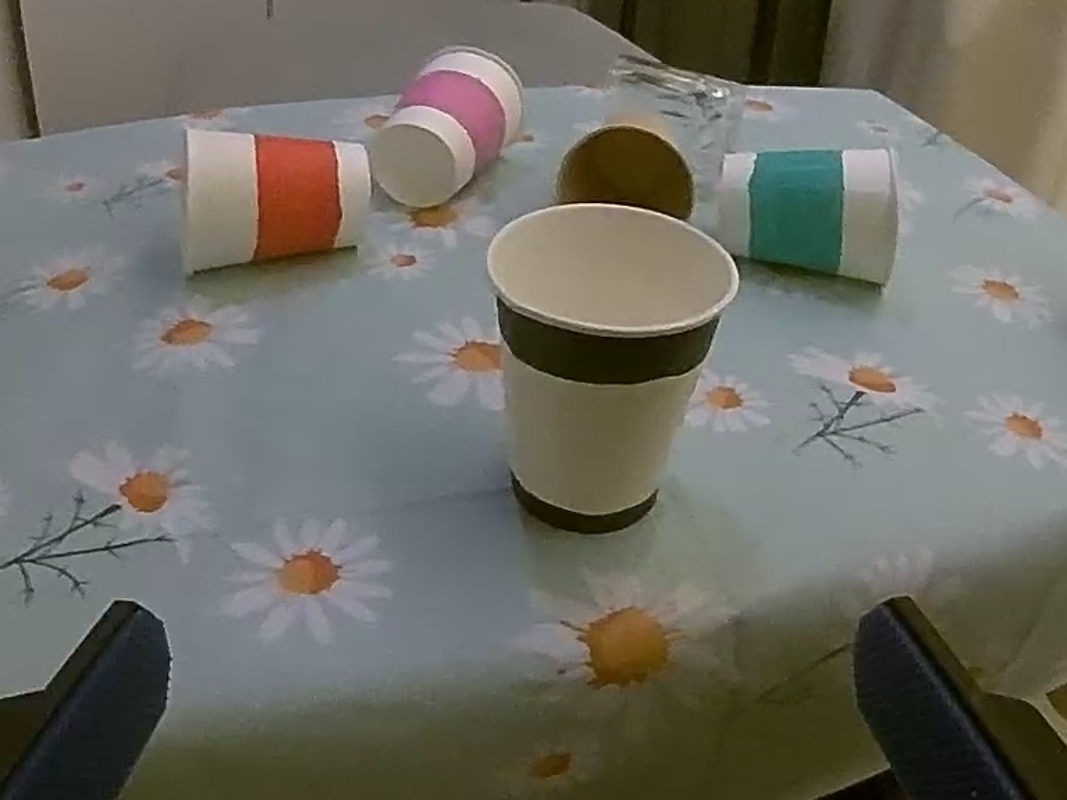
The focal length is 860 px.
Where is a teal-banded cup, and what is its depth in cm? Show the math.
Position in the image: (801, 208)
Opposite edges: (806, 150), (806, 269)
Size in pixels = 269 − 150 = 119 px
True size ≈ 5.9 cm
Depth = focal length × true size / size in pixels = 860 × 5.9 / 119 = 42.6 cm
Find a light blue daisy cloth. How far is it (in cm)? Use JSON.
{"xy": [423, 692], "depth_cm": 23.3}
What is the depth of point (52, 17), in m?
1.368
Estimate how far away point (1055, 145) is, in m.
0.964
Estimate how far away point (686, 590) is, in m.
0.263
